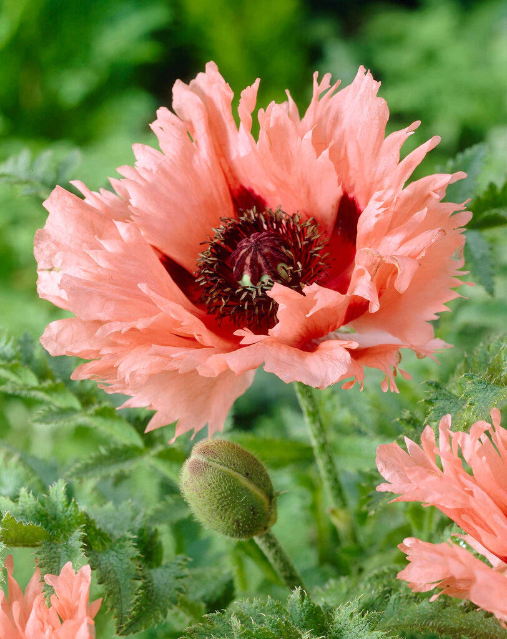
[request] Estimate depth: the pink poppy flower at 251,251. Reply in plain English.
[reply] The z-distance from the camera to the pink poppy flower at 251,251 is 360 mm.
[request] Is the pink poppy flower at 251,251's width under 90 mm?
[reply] No
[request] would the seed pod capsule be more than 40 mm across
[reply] No
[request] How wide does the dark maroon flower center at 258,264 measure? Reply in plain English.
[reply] Edge to edge, the dark maroon flower center at 258,264 spans 43 mm.
